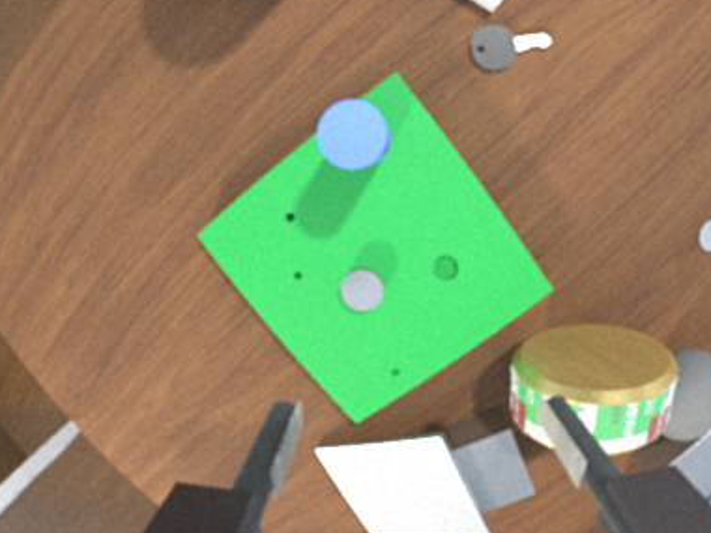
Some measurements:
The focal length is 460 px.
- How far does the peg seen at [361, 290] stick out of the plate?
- 0.7 cm
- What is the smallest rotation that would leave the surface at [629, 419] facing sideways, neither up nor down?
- 89°
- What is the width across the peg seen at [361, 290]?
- 2.1 cm
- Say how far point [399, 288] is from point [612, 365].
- 11.1 cm
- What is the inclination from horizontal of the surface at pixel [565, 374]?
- 90°
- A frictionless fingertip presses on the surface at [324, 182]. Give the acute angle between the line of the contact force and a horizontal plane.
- 90°
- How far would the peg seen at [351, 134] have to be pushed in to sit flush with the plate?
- 6.3 cm
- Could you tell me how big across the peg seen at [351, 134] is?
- 2.4 cm
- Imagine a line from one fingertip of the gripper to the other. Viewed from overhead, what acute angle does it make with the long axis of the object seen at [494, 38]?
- 12°
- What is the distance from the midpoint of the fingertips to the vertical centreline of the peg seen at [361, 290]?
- 3.0 cm
